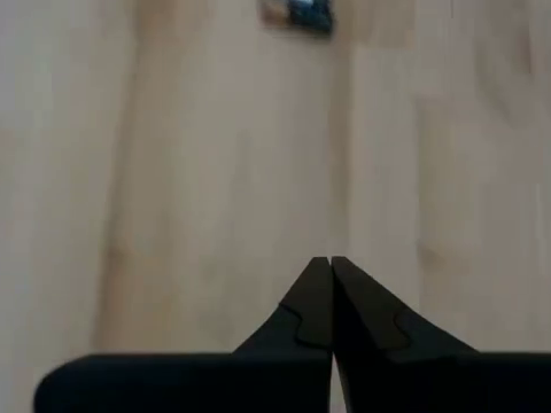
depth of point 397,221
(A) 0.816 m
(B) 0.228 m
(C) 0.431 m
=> B
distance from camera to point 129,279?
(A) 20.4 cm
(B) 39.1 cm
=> A
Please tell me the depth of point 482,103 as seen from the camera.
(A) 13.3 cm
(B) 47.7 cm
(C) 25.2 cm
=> C
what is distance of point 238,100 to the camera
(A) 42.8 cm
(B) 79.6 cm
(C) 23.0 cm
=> C
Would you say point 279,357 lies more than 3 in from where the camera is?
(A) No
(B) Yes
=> A
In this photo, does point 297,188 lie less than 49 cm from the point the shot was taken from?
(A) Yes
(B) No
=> A
